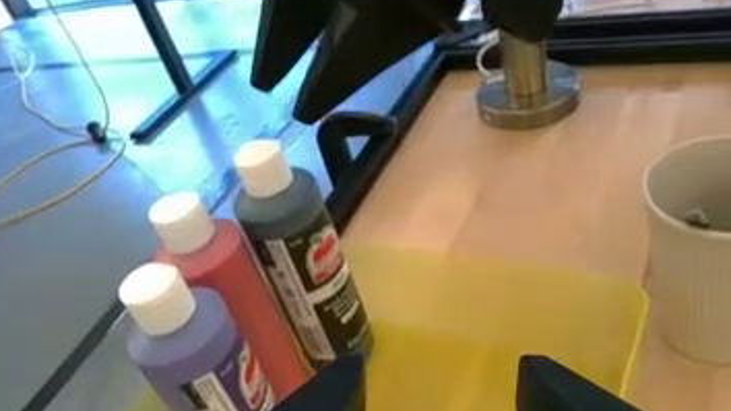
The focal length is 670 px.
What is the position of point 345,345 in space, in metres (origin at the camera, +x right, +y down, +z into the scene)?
(-0.012, 0.089, 0.418)

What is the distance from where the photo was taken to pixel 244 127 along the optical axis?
2.738 meters

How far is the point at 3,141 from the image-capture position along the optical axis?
3.253m

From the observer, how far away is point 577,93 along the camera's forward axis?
24.61 inches

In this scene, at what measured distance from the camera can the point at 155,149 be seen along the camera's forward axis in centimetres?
277.0

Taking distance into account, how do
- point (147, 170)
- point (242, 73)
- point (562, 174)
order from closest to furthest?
point (562, 174) < point (147, 170) < point (242, 73)

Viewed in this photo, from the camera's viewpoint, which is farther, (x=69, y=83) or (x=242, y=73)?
(x=69, y=83)

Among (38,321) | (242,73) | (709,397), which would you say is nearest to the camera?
(709,397)

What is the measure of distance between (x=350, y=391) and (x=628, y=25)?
69.1 cm

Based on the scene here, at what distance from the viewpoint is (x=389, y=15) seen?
0.930 feet

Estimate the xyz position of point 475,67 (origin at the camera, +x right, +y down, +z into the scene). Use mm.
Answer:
(120, -148, 737)

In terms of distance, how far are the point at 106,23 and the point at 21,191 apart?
1746mm

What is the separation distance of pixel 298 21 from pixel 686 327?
0.866ft

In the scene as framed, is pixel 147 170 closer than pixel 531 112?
No

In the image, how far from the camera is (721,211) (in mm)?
372

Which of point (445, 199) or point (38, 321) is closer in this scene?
point (445, 199)

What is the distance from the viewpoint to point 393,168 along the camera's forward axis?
0.626 meters

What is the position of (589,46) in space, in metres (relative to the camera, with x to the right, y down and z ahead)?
(0.224, -0.158, 0.678)

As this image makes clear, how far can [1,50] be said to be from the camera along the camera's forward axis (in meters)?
4.417

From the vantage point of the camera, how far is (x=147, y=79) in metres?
3.389

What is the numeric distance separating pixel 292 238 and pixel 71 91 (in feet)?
11.677

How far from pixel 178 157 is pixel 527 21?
2.552 meters

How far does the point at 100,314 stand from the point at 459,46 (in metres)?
1.602
